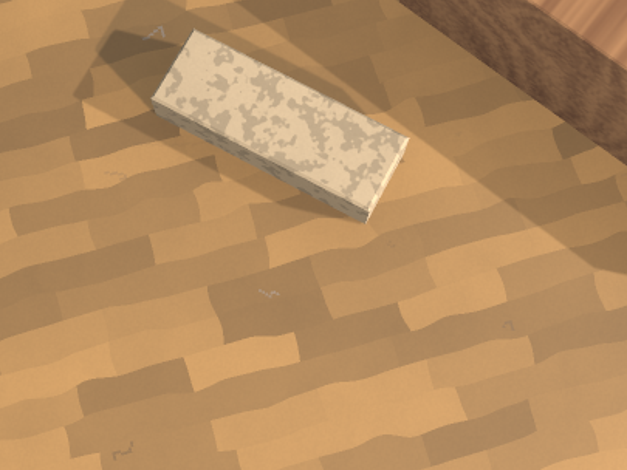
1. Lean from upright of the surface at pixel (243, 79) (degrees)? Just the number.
90
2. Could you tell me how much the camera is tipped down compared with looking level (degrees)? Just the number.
77
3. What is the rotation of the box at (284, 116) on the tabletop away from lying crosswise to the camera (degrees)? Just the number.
28
